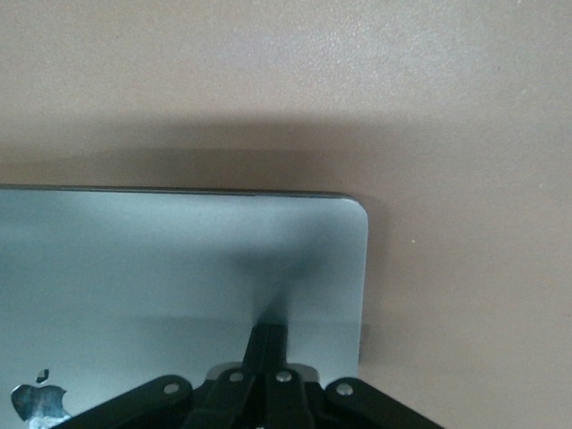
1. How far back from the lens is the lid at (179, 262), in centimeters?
15.5cm
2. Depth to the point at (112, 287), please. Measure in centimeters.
16.1cm
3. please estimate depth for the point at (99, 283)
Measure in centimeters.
16.1cm
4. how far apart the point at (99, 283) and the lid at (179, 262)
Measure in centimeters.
3.9cm
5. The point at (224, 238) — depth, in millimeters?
150mm
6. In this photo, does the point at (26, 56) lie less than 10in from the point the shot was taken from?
yes
